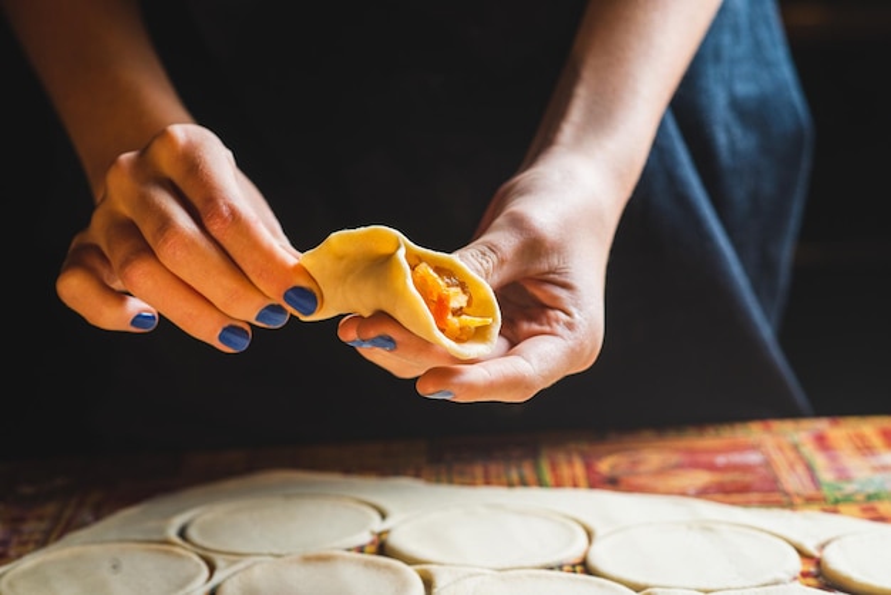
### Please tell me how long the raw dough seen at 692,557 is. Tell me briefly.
About 0.080 meters.

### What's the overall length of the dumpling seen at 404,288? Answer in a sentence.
It's 0.072 meters long.

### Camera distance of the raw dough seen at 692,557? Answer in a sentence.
That's 0.661 meters.

